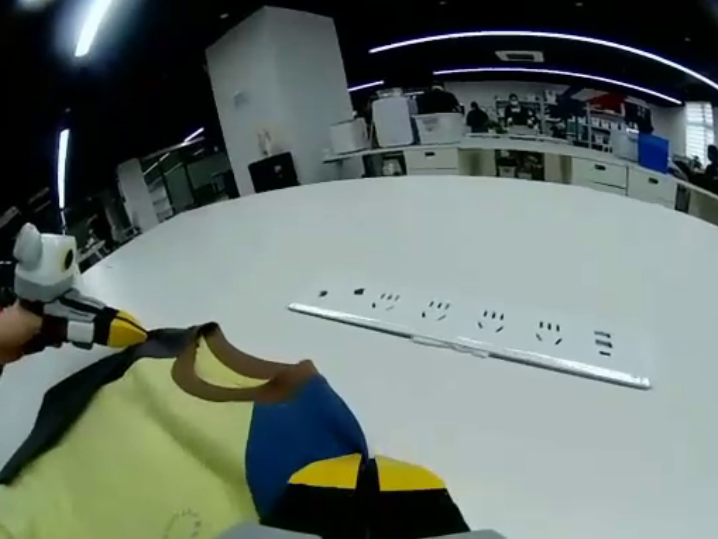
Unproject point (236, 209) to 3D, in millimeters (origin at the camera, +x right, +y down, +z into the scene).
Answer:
(-398, -207, 906)

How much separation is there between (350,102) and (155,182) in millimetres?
3927

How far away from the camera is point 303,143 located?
244.6cm

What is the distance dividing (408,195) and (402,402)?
49.1 centimetres

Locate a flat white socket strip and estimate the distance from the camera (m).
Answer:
(474,336), 0.180 m

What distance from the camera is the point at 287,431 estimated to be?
0.126m

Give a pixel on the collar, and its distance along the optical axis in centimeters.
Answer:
(233,371), 18.3 centimeters

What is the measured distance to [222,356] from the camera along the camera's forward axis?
0.201m

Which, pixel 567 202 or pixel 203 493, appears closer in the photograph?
pixel 203 493

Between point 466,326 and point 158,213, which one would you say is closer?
point 466,326

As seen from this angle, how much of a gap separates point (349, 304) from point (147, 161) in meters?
5.930

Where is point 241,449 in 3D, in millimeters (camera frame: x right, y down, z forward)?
(-59, 87, 119)

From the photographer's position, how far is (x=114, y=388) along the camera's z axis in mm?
182

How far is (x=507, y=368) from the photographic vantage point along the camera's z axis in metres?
0.149

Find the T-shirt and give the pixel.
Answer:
(120, 477)

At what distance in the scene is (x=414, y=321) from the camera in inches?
8.19

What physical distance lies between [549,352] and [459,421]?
78 mm

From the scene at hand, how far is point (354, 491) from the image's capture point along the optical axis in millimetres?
71

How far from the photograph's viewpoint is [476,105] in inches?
199.75

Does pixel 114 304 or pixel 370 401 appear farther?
pixel 114 304
